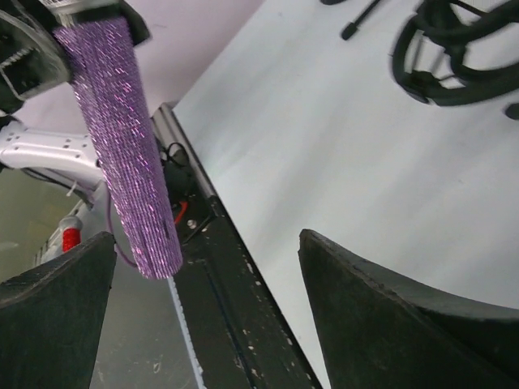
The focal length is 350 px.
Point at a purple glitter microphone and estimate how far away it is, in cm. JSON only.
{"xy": [94, 40], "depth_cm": 18.2}
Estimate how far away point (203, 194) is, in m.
0.544
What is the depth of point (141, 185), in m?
0.228
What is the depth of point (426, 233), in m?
0.302
